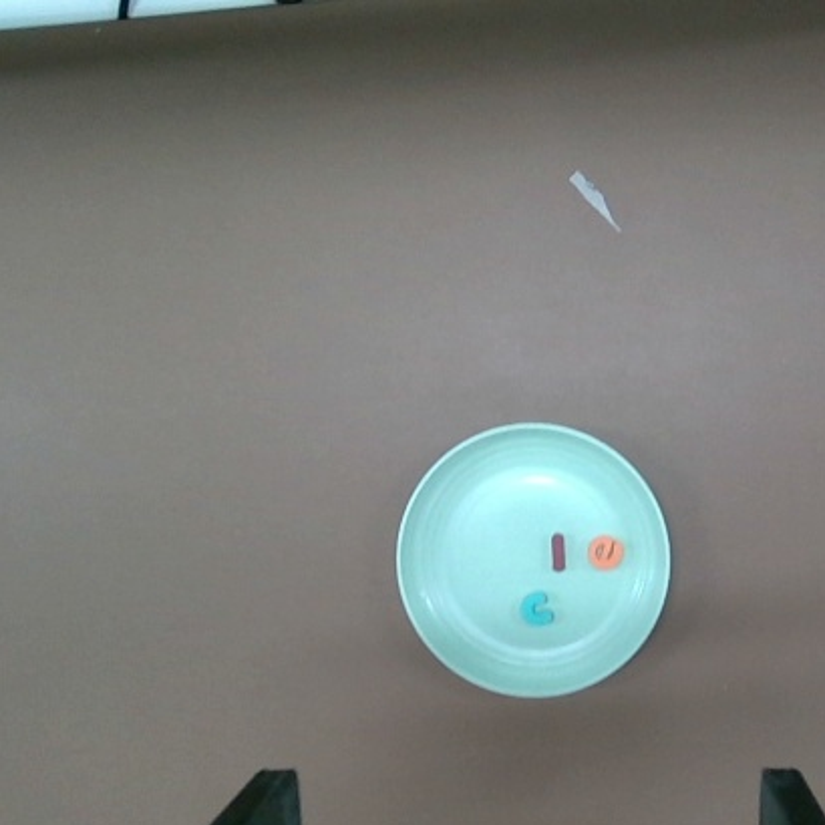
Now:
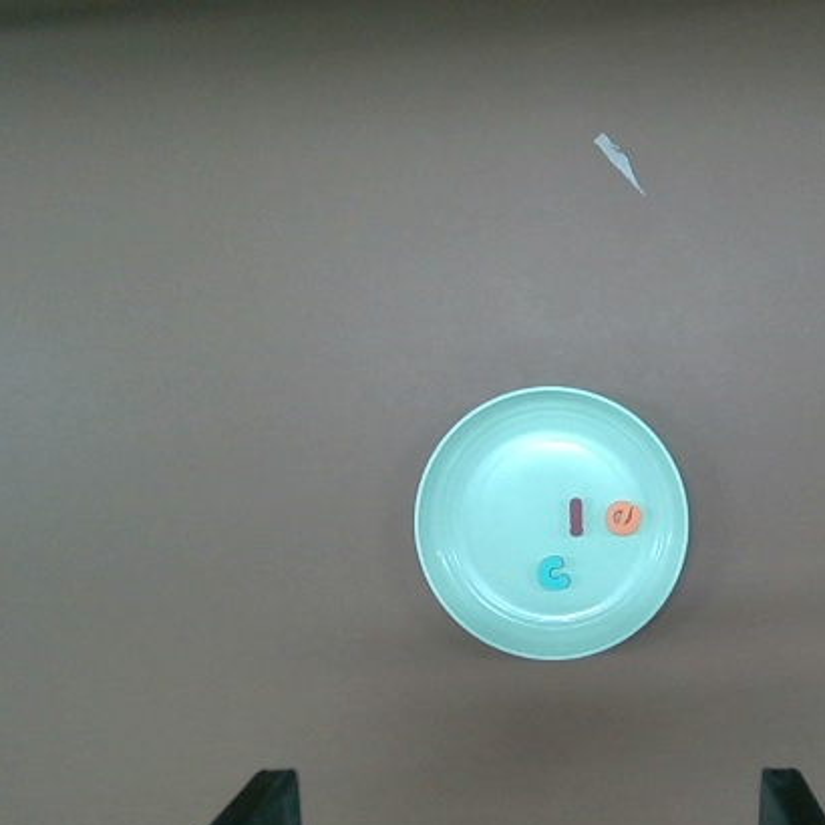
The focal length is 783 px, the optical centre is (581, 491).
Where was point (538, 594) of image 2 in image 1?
[522, 630]
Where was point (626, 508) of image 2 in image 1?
[608, 542]
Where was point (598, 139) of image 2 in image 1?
[573, 177]
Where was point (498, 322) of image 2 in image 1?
[477, 360]
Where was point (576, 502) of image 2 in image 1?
[558, 537]
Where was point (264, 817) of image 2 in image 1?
on the gripper
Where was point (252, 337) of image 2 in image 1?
[233, 378]
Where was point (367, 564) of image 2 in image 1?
[350, 603]
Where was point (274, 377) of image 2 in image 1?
[255, 418]
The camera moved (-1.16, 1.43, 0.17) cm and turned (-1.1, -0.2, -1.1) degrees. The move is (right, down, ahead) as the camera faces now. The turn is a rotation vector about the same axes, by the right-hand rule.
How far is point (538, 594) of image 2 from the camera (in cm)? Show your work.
In image 1: (522, 630)
Lens distortion: small
Corrected for the turn = (522, 630) rotated by (1.1, 0.2, 1.1) degrees = (522, 613)
Parallax in y = 613 - 594 = 19 px
Pixels from centre = 613 - 491 = 122 px
Depth = (focal length · move down - pixels from centre · move ahead) / parallax = (783 · 1.43 - 122 · 0.17) / 19 = (1119.69 - 20.74) / 19 = 1098.95 / 19 = 57.8 cm
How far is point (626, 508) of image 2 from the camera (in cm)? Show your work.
In image 1: (608, 542)
Lens distortion: small
Corrected for the turn = (608, 542) rotated by (1.1, 0.2, 1.1) degrees = (610, 527)
Parallax in y = 527 - 508 = 19 px
Pixels from centre = 527 - 491 = 36 px
Depth = (focal length · move down - pixels from centre · move ahead) / parallax = (783 · 1.43 - 36 · 0.17) / 19 = (1119.69 - 6.12) / 19 = 1113.57 / 19 = 58.6 cm
